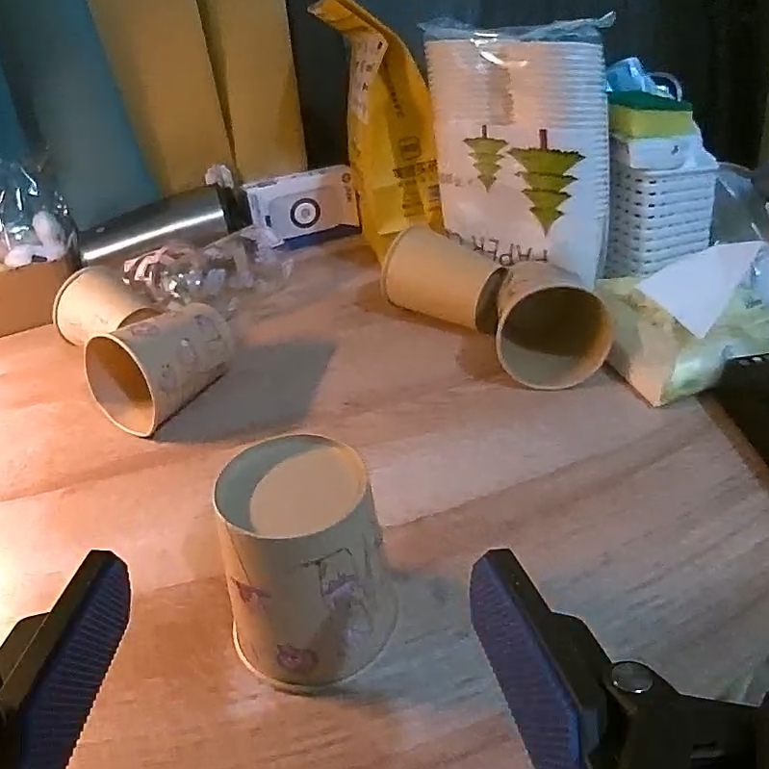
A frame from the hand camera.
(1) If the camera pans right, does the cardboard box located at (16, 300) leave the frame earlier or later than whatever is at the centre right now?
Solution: earlier
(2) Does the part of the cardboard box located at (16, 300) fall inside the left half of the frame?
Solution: yes
